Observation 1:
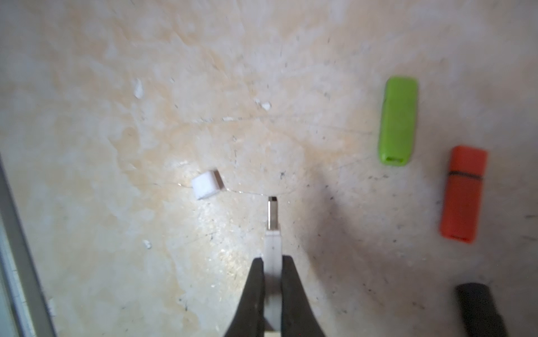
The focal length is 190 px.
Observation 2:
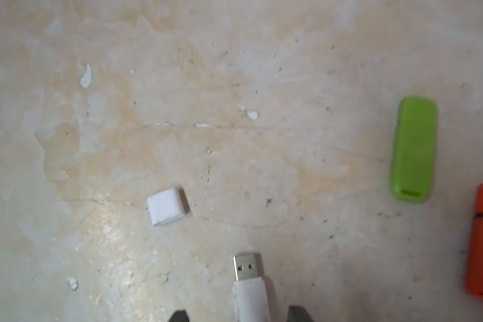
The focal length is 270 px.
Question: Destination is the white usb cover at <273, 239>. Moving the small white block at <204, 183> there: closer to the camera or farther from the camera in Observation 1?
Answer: Closer

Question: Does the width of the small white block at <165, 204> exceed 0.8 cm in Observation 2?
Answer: Yes

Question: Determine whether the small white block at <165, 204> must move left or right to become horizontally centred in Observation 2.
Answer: Right

